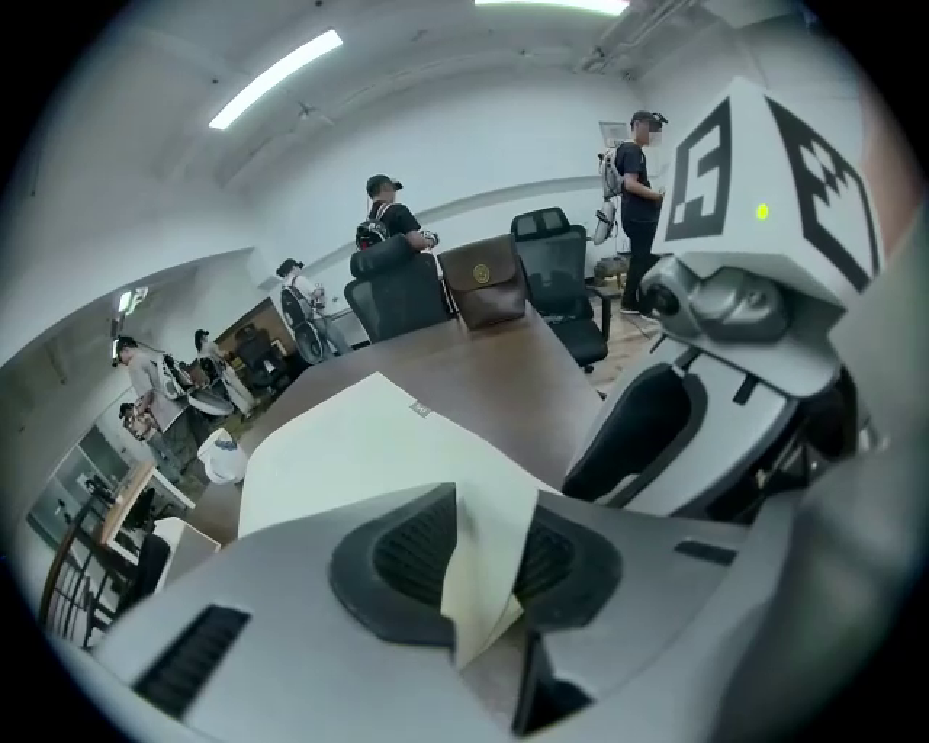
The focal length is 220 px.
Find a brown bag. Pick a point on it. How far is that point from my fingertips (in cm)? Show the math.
Where the fingertips would meet: pixel (482, 473), depth ≈ 11.0 cm
Brown bag: pixel (485, 279), depth ≈ 45.5 cm
Forward = object depth − fingertip depth = 45.5 − 11.0 = 34.5 cm
Right of the fingertips ≈ 3.1 cm
Down from the fingertips ≈ -25.9 cm
Straight-line distance = √(forward² + right² + down²) = √(34.5² + 3.1² + (-25.9)²) = 43.3 cm
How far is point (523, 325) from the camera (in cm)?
45.3
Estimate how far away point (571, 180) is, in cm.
203.4
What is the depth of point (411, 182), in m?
2.027
